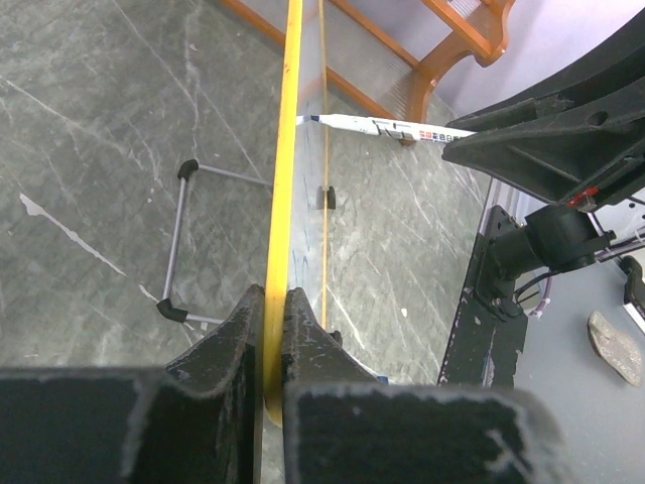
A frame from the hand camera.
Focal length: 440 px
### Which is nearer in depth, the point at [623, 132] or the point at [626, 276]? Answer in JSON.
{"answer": "point at [623, 132]"}

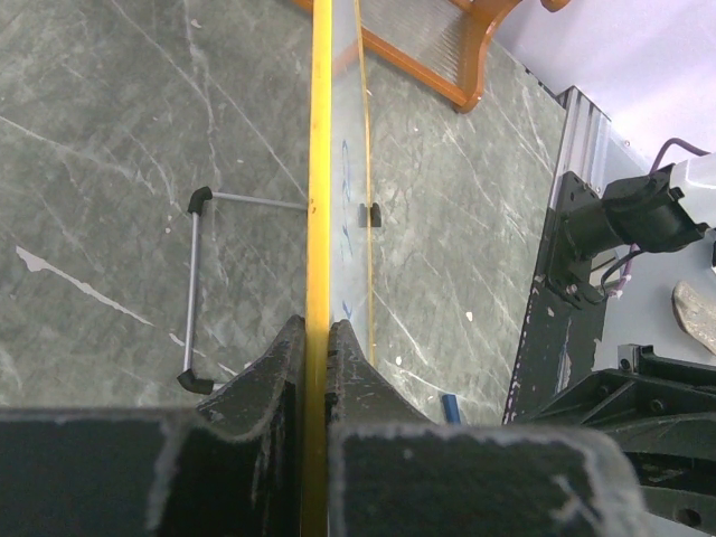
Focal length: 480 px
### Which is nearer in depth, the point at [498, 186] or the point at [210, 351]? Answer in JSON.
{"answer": "point at [210, 351]"}

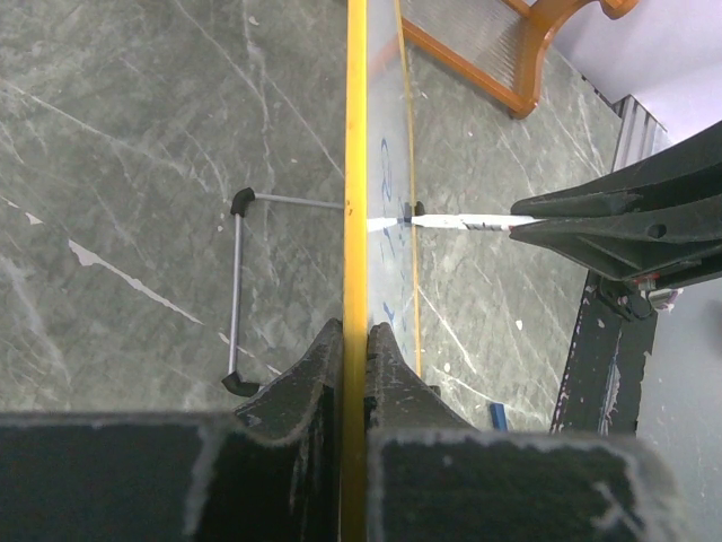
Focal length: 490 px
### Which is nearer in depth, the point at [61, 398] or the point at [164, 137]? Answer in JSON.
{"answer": "point at [61, 398]"}

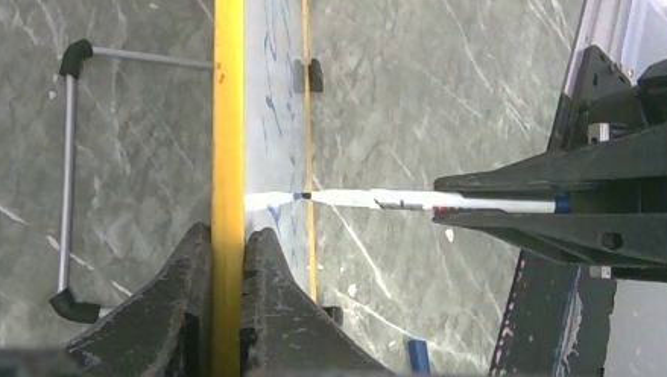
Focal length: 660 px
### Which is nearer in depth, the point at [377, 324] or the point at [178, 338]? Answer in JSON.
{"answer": "point at [178, 338]"}

